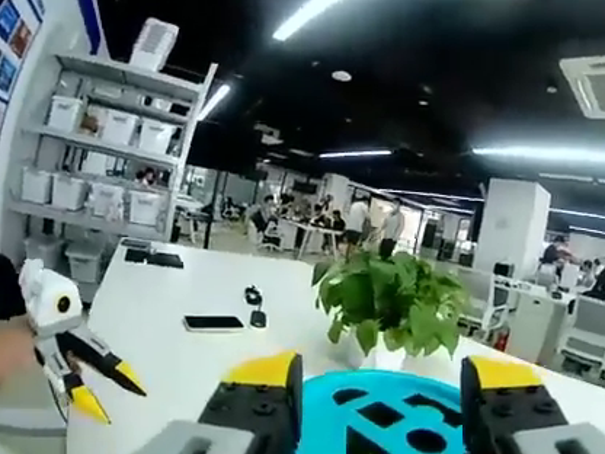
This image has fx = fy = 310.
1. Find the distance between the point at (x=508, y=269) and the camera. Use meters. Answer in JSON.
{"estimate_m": 4.27}
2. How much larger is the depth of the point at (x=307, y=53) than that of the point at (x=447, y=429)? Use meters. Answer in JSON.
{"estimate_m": 2.74}
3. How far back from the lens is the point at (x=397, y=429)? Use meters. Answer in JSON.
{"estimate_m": 0.20}
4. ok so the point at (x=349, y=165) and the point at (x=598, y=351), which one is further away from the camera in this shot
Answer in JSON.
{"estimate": "point at (x=349, y=165)"}
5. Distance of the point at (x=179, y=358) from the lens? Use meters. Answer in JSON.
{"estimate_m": 0.58}
